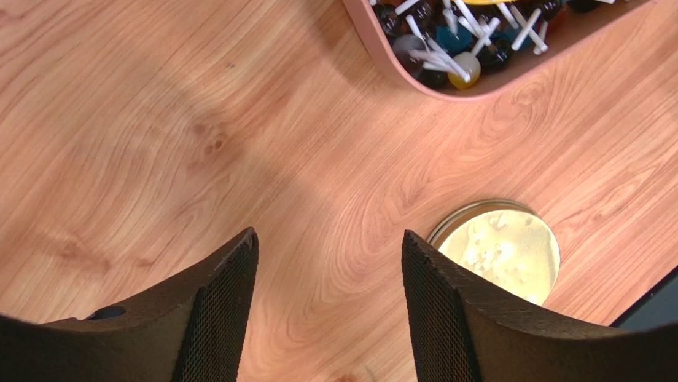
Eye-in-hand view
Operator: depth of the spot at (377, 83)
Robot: around 19.9 centimeters
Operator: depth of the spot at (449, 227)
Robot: around 22.3 centimeters
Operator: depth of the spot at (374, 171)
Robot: around 21.3 centimeters
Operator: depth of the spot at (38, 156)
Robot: around 18.5 centimeters
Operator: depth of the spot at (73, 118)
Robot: around 18.2 centimeters
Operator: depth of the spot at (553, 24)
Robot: around 19.0 centimeters
